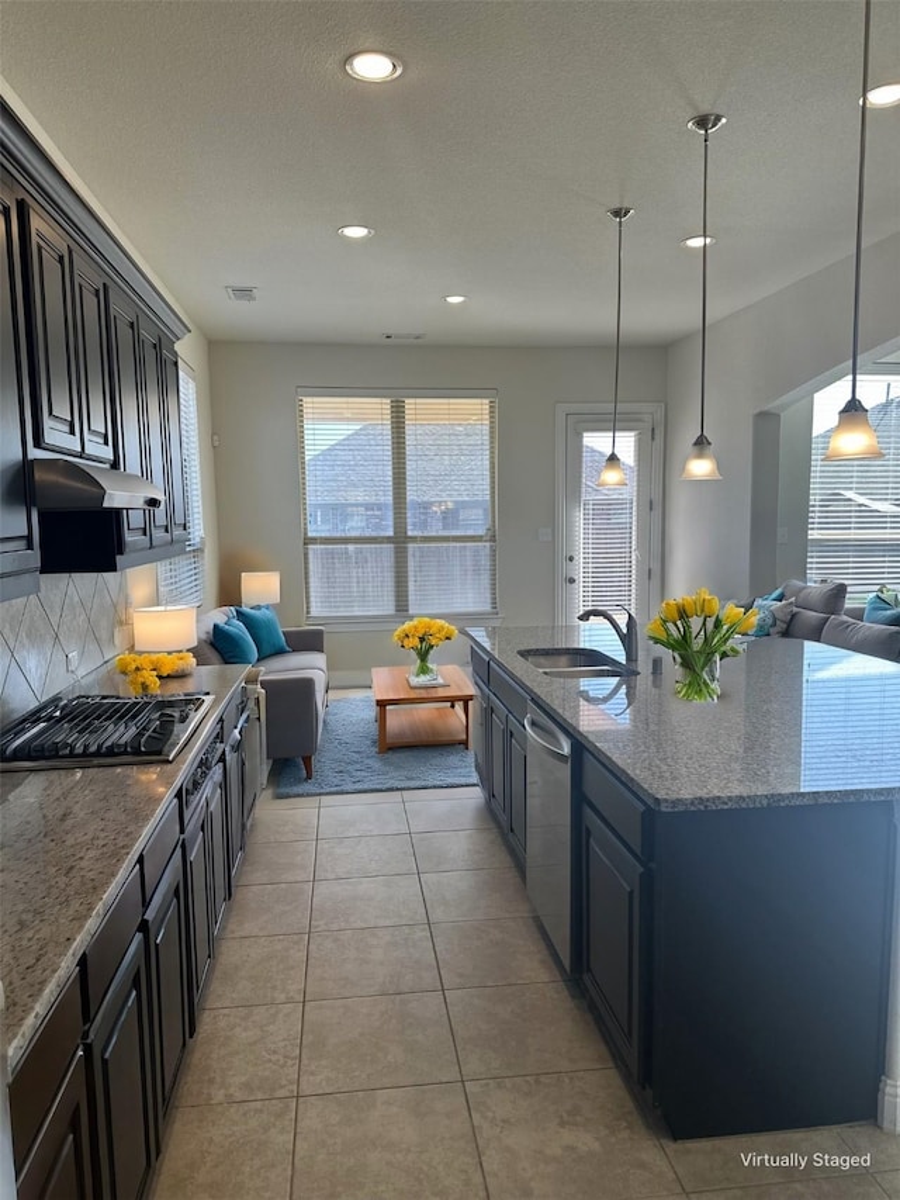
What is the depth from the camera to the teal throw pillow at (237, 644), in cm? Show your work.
Opposite edges: (234, 617), (234, 664)
Physical size parallel to the image plane: about 28.8 cm
Size in the image = 664 - 617 = 47 px
Focal length: about 780 px
Distance from the camera = focal length * physical size / size in the image = 780 * 28.8 / 47 = 478.0 cm
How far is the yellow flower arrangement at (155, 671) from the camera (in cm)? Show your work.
Opposite edges: (115, 666), (196, 665)
Physical size parallel to the image plane: about 33.3 cm
Size in the image = sqrt((196 - 115)^2 + (666 - 665)^2) = 81 px
Distance from the camera = focal length * physical size / size in the image = 780 * 33.3 / 81 = 320.7 cm
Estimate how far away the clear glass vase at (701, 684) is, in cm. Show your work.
Opposite edges: (676, 679), (719, 679)
Physical size parallel to the image plane: about 13.9 cm
Size in the image = 719 - 676 = 43 px
Distance from the camera = focal length * physical size / size in the image = 780 * 13.9 / 43 = 252.1 cm
